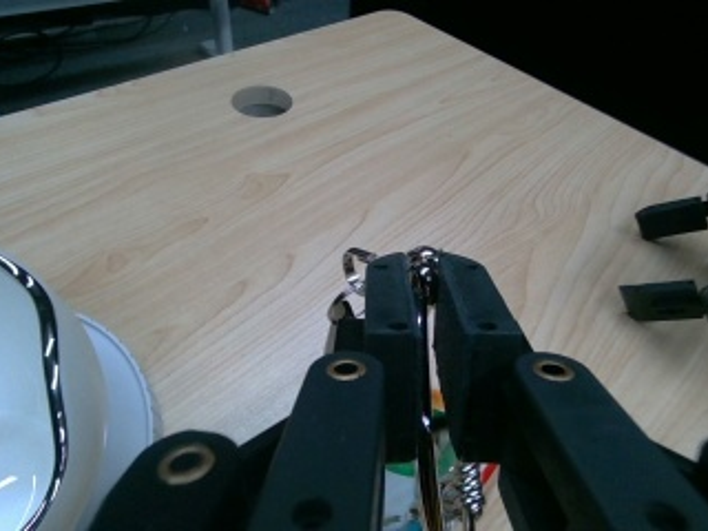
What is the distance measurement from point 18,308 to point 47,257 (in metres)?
0.14

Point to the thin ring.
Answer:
[421, 257]

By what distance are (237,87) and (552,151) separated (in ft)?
0.89

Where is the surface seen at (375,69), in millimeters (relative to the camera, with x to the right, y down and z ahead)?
(20, -186, 454)

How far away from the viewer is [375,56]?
472 mm

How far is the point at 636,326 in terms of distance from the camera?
279 mm

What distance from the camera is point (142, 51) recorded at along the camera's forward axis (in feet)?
5.50

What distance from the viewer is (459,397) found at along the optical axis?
81 millimetres

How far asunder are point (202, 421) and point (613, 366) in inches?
8.52

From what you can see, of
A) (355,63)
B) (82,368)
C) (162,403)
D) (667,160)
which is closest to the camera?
(82,368)

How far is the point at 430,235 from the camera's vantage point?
0.31 metres

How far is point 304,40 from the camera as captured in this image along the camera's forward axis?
479 mm

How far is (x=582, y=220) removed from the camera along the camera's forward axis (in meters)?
0.34

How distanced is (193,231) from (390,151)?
0.16 meters

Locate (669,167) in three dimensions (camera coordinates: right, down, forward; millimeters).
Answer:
(270, -84, 397)

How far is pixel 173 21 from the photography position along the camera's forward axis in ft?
6.06

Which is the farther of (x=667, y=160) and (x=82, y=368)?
(x=667, y=160)

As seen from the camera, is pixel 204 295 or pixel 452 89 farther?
pixel 452 89
